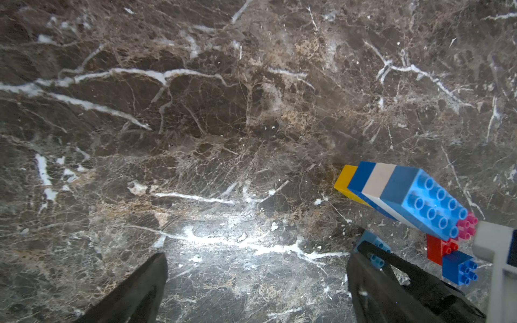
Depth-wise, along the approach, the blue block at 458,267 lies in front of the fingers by 10.0 centimeters.
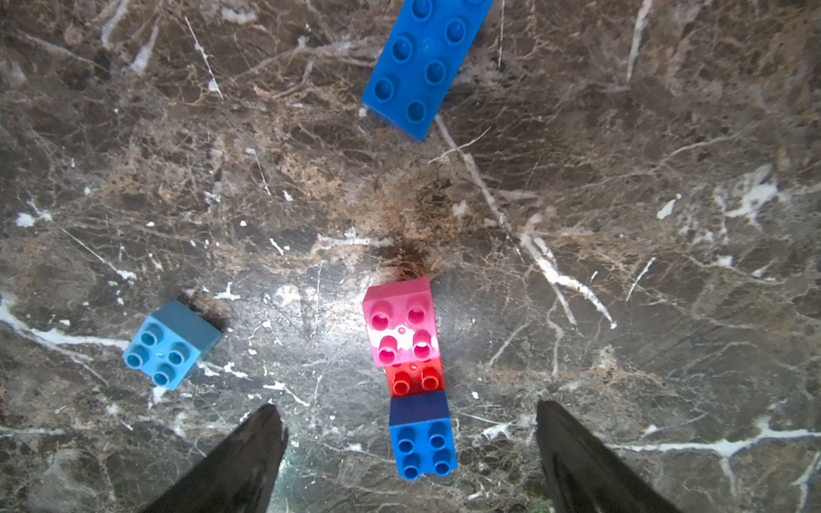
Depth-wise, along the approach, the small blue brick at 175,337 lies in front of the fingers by 5.6 centimeters.
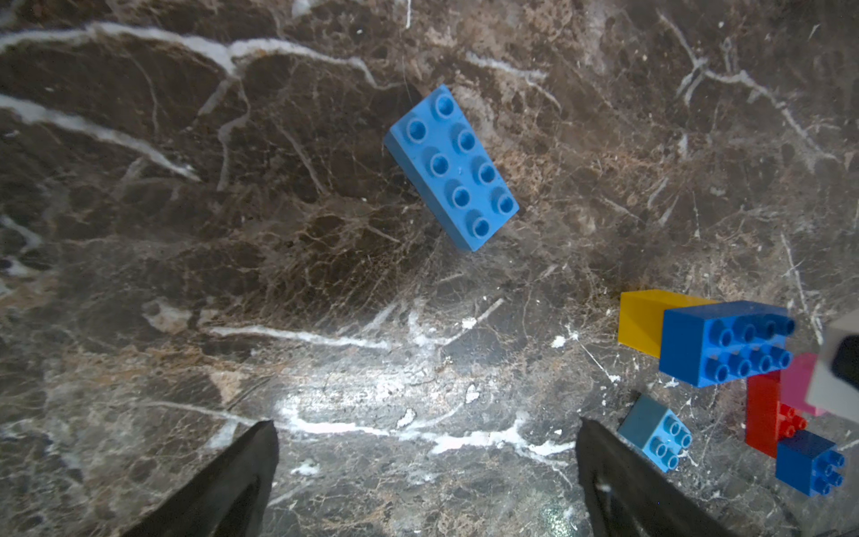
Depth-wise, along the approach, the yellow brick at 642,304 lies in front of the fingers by 9.0 centimeters.
